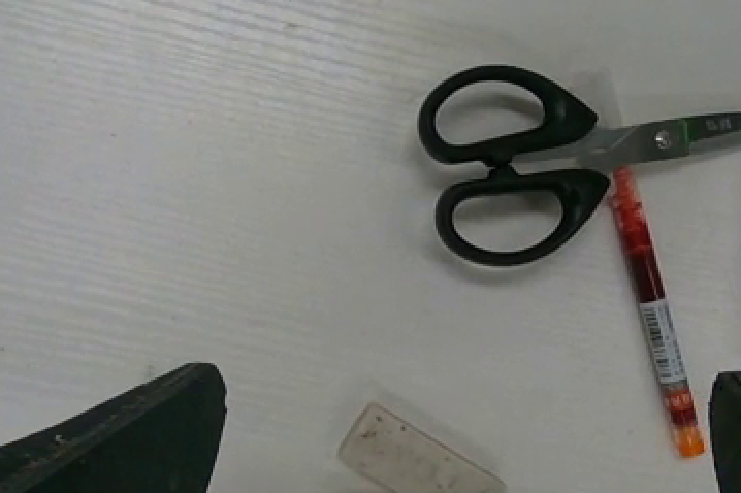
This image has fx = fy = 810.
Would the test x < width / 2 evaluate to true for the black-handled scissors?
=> no
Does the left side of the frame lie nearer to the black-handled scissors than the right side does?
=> no
